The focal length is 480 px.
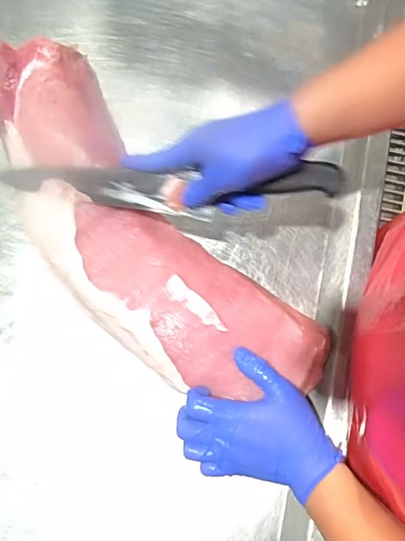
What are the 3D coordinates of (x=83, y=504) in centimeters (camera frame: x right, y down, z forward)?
(-12.6, 24.8, 50.0)

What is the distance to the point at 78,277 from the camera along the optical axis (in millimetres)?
491

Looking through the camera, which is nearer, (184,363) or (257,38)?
(184,363)

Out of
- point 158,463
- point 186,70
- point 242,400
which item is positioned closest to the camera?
point 242,400

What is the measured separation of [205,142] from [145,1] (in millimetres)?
322

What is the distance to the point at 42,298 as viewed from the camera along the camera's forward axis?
54.5 centimetres

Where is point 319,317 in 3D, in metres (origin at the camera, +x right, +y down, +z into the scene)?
(0.129, 0.052, 0.524)

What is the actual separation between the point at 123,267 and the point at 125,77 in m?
0.267

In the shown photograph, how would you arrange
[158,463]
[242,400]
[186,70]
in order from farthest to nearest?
[186,70] > [158,463] > [242,400]

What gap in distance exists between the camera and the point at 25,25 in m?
0.617

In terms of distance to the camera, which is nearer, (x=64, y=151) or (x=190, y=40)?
(x=64, y=151)

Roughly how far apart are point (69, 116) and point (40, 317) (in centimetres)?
22.4

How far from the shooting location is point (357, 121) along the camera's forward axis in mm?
390

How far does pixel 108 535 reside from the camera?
49.1 cm

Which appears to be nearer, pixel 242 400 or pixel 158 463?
pixel 242 400

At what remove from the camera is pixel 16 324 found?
0.540 m

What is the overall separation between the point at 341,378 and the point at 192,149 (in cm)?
27.7

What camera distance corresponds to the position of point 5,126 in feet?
1.763

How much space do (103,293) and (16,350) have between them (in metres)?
0.137

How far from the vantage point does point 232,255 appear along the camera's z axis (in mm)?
548

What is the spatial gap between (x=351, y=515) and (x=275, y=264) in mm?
268

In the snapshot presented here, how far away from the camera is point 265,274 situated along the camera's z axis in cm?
54.3

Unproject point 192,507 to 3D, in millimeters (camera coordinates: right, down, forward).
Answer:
(-11, 251, 498)
